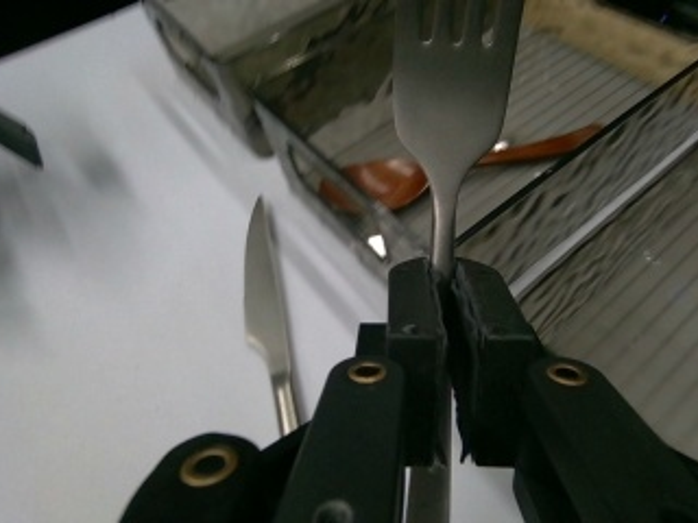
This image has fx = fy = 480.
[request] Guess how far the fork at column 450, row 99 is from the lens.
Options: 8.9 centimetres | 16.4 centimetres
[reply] 8.9 centimetres
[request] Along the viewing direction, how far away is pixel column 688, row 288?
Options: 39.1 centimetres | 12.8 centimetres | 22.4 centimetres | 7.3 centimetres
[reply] 22.4 centimetres
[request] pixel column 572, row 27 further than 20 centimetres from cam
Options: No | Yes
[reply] Yes
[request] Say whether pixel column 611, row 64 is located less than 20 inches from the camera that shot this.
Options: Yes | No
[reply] Yes
